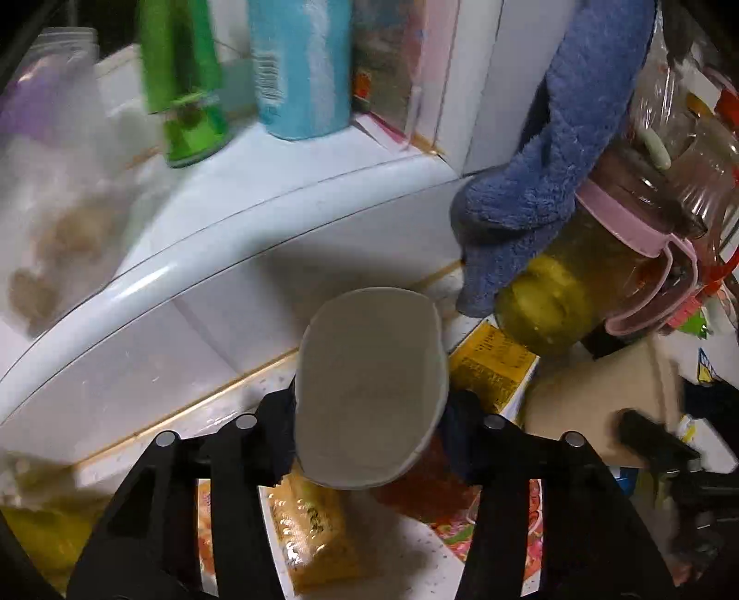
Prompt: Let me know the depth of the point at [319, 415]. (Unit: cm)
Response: 9.2

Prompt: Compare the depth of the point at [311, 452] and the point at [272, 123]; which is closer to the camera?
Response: point at [311, 452]

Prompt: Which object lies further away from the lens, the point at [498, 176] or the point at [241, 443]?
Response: point at [498, 176]

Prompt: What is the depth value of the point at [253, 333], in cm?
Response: 10.2

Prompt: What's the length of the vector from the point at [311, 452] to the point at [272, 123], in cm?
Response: 13.5

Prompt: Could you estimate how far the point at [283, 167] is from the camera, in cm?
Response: 9.8

